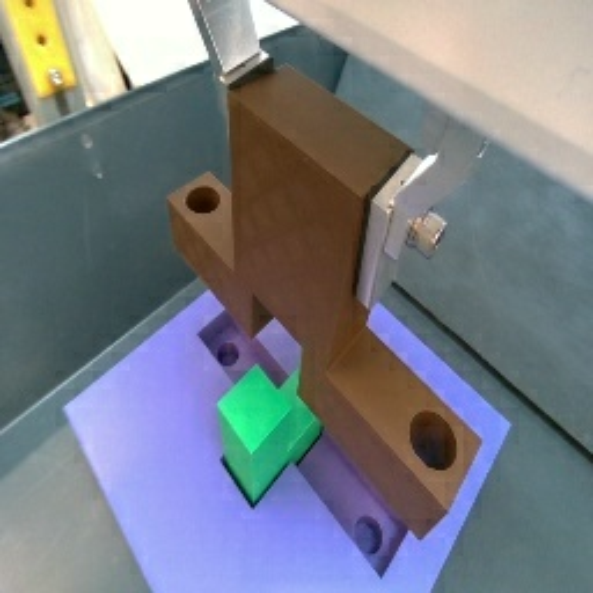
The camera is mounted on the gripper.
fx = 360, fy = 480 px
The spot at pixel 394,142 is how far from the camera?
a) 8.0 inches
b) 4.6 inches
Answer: b
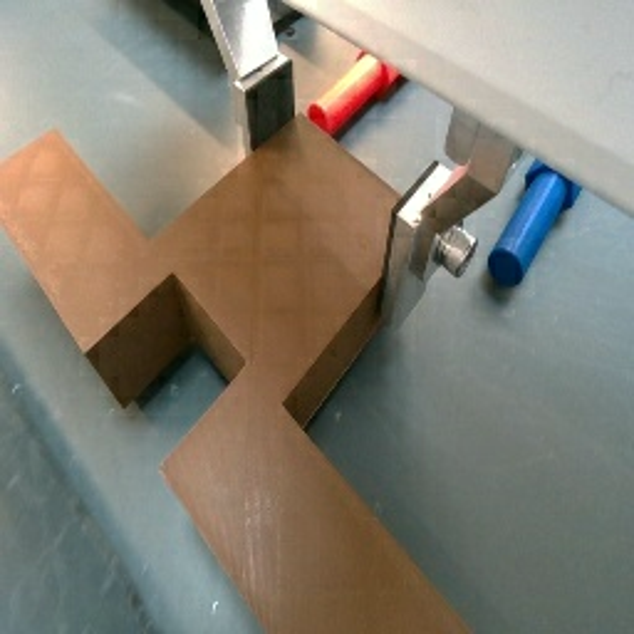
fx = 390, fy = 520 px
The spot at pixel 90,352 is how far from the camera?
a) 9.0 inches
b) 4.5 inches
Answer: b
